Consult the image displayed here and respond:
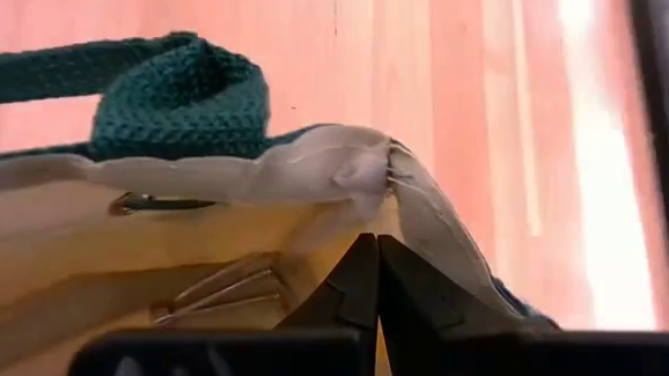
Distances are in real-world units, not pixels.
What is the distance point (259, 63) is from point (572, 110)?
0.257 meters

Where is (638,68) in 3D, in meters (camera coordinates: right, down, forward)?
(0.292, -0.115, 0.350)

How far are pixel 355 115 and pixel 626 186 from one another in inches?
9.94

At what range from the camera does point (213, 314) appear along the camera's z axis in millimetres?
181

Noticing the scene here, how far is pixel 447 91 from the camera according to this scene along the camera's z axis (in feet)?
0.871

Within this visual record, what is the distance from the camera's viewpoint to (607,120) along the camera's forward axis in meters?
0.320

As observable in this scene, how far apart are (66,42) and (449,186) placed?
0.757 feet

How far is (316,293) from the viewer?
0.230ft

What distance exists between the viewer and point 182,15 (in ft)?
0.695

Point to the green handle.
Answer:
(179, 91)

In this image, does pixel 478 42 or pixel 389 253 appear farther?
pixel 478 42

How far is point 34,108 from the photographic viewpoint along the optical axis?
0.179 metres

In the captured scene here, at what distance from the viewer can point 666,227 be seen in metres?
0.319

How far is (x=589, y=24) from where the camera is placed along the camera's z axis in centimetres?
33.9

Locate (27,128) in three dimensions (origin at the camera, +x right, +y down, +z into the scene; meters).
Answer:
(-0.142, -0.027, 0.177)

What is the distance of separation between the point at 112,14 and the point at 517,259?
289 mm

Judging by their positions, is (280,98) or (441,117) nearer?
(280,98)

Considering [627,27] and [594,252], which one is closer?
[594,252]
